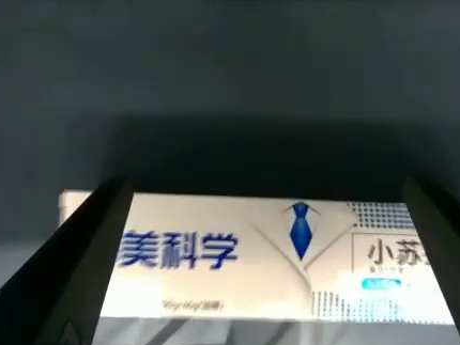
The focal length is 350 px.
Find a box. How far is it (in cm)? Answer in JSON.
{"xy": [233, 257], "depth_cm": 15.9}
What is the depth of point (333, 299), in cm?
15.9
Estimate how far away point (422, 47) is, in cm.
23.1
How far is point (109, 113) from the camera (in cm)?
21.7
